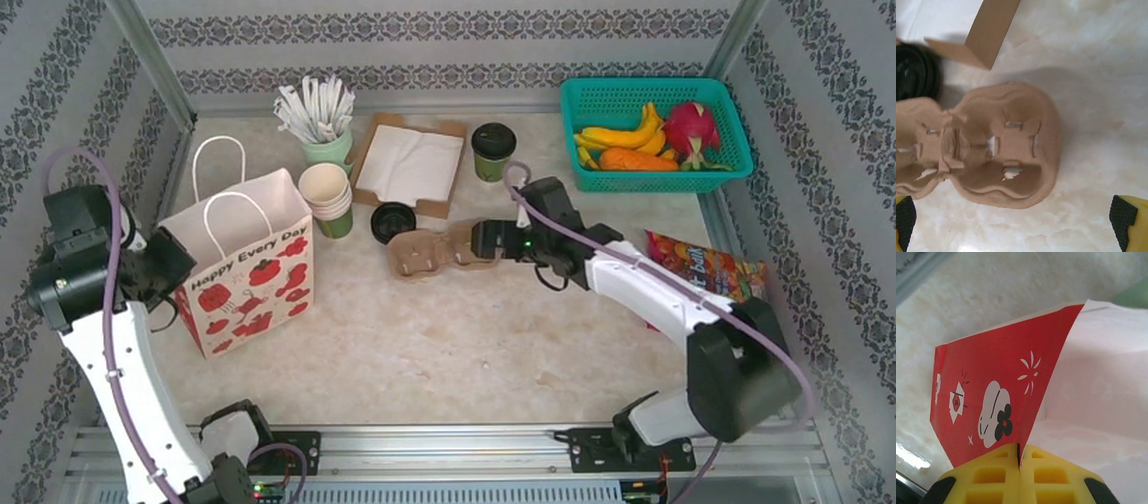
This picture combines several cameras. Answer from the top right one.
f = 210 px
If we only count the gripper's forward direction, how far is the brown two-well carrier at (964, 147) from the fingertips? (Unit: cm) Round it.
Approx. 11 cm

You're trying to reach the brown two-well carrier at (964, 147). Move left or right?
Left

